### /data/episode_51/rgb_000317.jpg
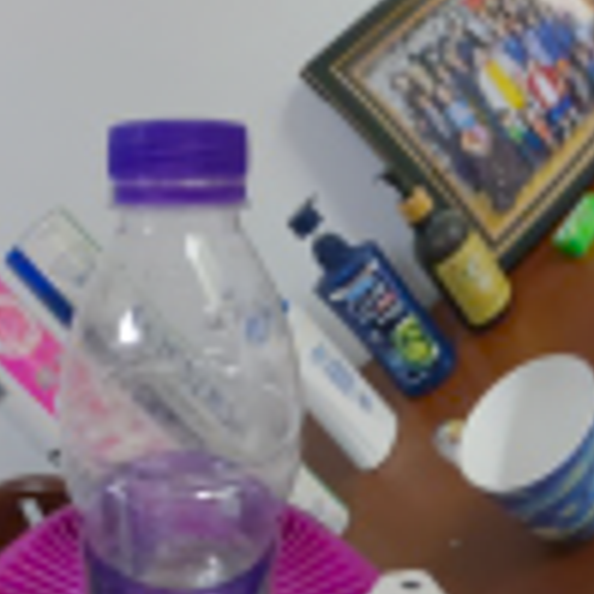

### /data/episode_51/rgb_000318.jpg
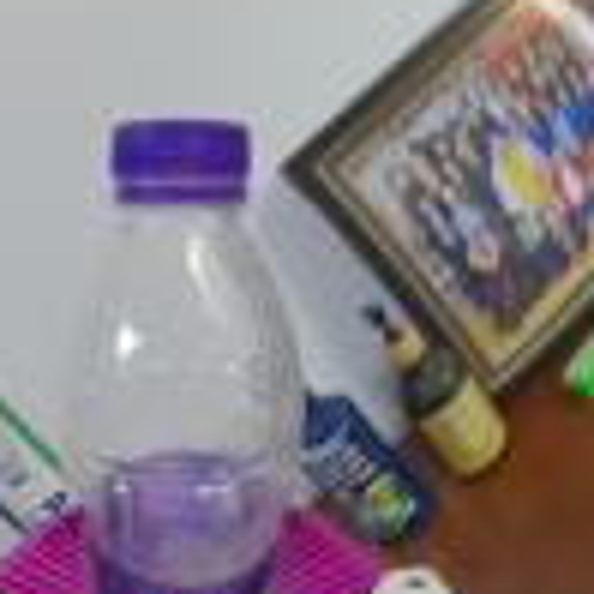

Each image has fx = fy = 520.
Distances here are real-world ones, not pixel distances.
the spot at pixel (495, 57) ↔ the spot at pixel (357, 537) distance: 0.535 meters.
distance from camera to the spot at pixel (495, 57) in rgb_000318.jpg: 0.497 meters.
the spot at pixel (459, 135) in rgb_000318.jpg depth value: 0.509 meters.
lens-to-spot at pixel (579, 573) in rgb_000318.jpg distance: 0.305 meters.
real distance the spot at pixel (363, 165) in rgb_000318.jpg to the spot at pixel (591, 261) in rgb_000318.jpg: 0.278 meters.
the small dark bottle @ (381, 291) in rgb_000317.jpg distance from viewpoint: 0.511 meters.
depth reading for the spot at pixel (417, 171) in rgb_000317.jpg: 0.590 meters.
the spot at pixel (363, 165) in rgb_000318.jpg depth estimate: 0.513 meters.
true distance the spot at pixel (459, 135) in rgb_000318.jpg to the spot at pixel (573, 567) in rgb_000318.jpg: 0.414 meters.
